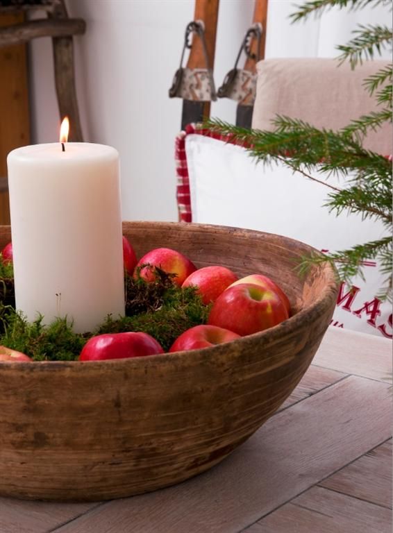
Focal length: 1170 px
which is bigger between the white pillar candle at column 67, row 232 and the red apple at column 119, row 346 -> the white pillar candle
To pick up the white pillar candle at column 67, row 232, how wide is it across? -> roughly 9.1 centimeters
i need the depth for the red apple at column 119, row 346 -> roughly 90.6 centimeters
